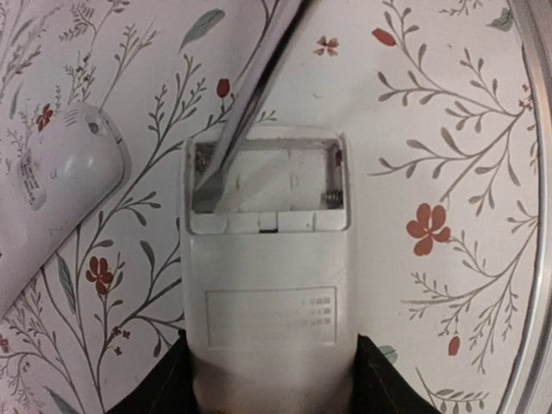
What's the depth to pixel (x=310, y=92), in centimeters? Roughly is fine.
10 cm
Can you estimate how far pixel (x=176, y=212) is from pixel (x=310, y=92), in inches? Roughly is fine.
3 in
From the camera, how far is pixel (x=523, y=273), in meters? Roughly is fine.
0.09 m
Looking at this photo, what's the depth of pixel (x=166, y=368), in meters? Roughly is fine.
0.07 m
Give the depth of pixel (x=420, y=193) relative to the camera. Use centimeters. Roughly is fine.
10 cm
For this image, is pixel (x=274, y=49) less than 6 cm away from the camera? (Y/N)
N
